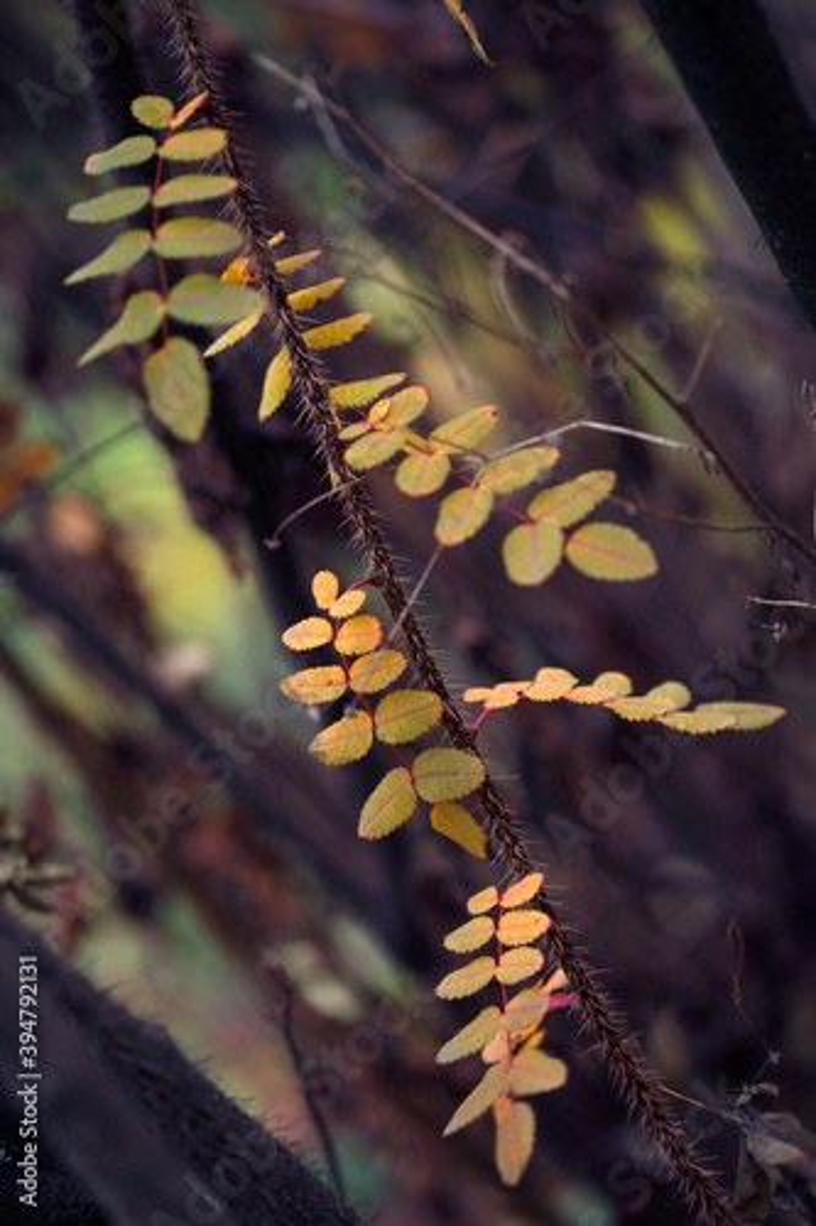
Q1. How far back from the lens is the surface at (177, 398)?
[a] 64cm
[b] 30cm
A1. b

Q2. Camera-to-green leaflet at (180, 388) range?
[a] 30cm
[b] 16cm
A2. a

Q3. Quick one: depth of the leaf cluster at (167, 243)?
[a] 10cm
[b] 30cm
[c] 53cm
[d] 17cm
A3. b

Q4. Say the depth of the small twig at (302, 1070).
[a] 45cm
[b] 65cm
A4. a

